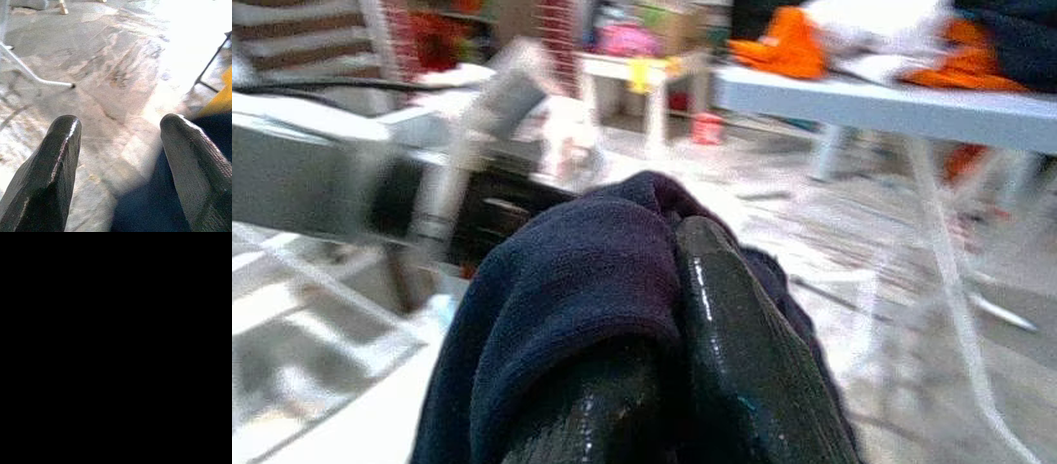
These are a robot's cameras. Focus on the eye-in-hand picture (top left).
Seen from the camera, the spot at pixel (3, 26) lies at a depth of 69.0 cm.
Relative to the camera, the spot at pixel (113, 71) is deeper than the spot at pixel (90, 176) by 41.2 cm.
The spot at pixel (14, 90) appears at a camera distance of 103.0 cm.
